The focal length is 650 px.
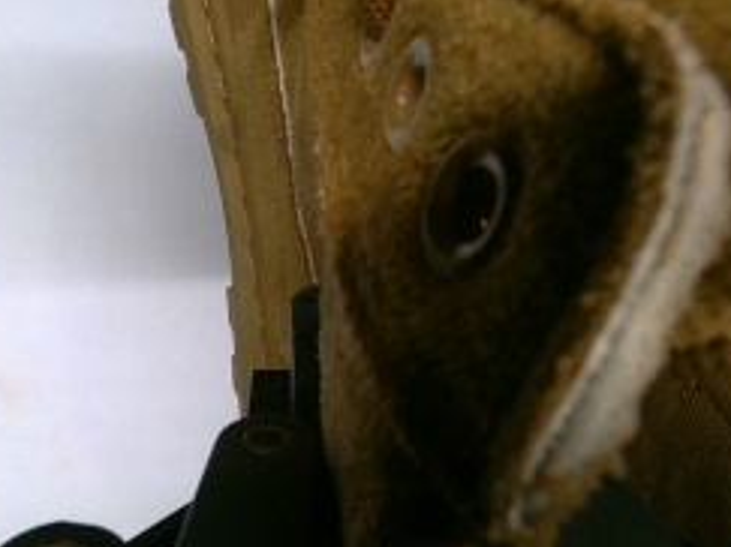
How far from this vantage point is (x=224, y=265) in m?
0.37

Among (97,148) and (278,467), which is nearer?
(278,467)

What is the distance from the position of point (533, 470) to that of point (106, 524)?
35.9 cm

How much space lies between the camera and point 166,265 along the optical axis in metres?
0.36

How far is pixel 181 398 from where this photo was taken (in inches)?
14.20

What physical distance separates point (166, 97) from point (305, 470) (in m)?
0.32

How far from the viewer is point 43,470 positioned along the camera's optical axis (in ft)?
1.10

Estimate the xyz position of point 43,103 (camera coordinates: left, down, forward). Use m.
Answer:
(0.172, -0.091, 0.337)

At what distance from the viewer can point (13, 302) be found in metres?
0.33

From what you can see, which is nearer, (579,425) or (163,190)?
(579,425)

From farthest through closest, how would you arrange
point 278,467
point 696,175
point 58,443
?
point 58,443, point 278,467, point 696,175

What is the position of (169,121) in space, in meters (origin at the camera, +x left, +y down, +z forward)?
(0.109, -0.084, 0.358)

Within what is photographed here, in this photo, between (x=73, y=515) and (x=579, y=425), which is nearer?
(x=579, y=425)

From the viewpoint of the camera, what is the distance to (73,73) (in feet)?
1.12

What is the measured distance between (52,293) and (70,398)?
0.06m

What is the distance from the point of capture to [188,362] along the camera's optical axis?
36.1 centimetres

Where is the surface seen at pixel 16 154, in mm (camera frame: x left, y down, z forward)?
(185, -63, 332)

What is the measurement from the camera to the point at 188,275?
14.22 inches

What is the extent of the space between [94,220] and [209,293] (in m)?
0.07

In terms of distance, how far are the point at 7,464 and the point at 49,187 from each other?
15.2cm

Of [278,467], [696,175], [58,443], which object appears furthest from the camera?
[58,443]

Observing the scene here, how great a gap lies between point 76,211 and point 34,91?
67 millimetres

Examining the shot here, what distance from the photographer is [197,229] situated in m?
0.36
